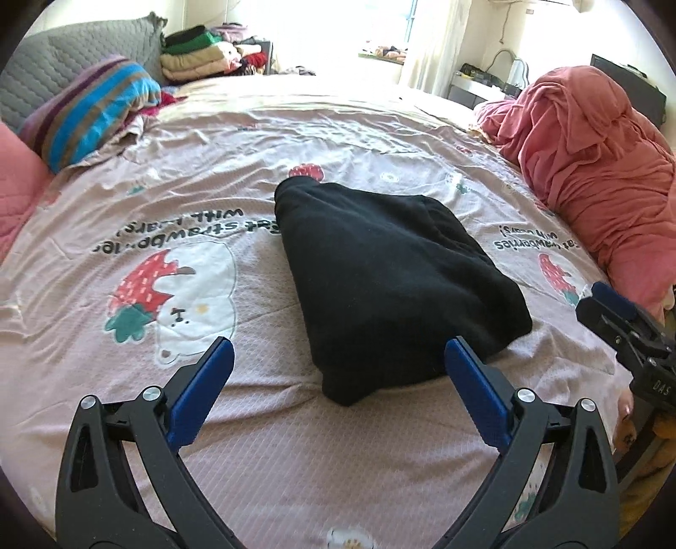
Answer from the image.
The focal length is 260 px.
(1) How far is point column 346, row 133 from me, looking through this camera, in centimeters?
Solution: ~54.5 cm.
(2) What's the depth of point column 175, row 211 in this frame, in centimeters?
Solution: ~29.7 cm.
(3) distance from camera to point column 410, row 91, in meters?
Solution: ~1.345 m.
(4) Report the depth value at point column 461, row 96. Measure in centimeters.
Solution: ~228.8 cm.
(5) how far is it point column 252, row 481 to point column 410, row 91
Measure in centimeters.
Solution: ~185.2 cm.
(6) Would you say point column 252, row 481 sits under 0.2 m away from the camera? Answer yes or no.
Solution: Yes.
